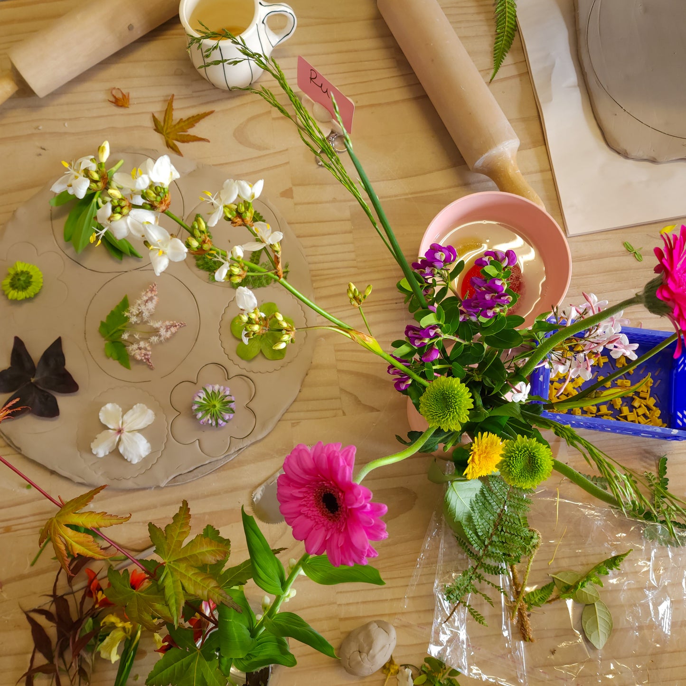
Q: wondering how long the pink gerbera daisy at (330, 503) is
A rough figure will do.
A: Looks like 0.09 metres.
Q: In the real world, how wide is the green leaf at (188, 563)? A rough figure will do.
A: About 0.07 metres.
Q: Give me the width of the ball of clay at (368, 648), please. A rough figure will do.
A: It's about 0.04 metres across.
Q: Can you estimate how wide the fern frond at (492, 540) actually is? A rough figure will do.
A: It's about 0.06 metres across.
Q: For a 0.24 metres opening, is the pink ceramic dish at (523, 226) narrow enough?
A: yes
